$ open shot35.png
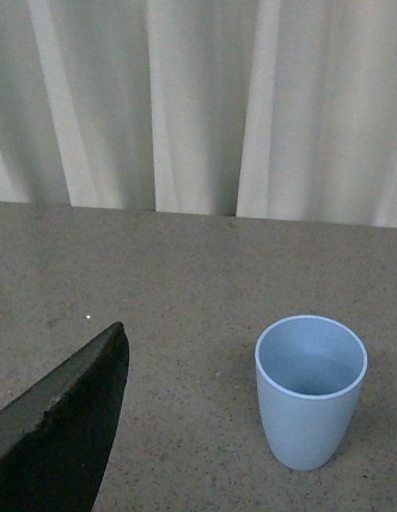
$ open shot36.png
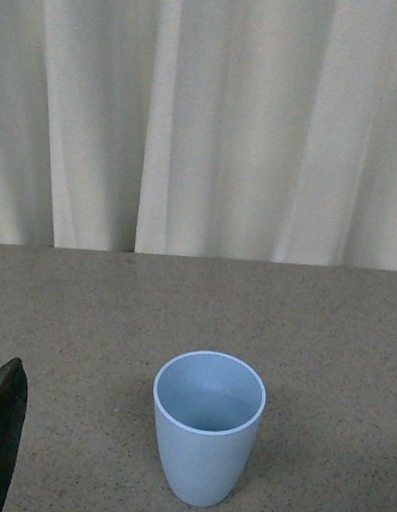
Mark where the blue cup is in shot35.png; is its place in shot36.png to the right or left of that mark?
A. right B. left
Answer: B.
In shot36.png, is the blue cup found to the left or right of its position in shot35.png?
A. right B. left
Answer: B.
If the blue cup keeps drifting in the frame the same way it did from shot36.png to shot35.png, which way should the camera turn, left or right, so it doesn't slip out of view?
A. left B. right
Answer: B.
